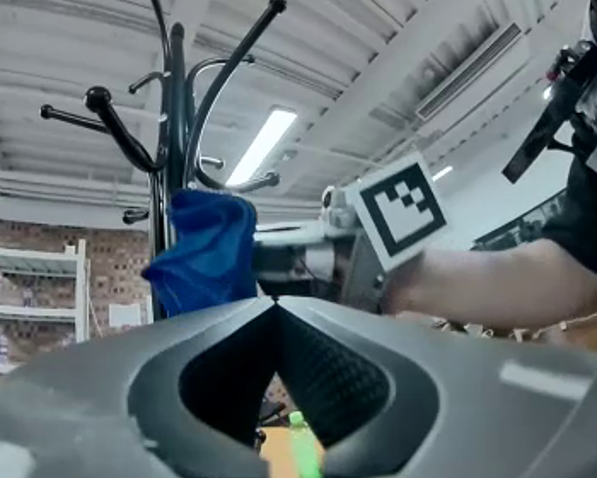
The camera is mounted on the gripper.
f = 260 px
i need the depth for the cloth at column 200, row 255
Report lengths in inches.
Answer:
7.2
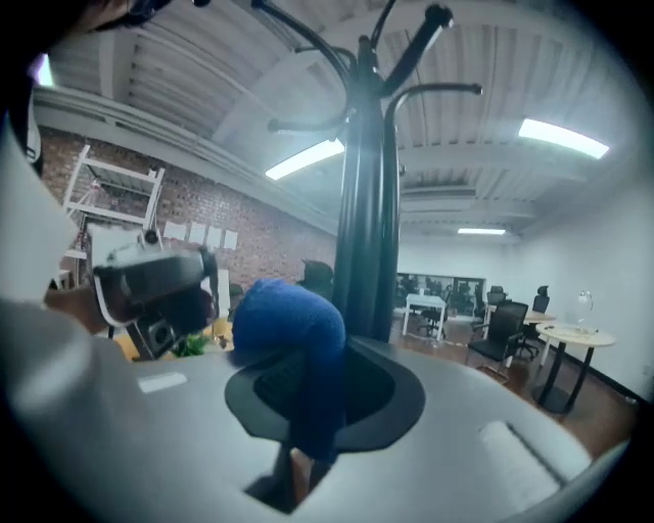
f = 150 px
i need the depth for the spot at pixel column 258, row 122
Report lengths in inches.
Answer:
58.8
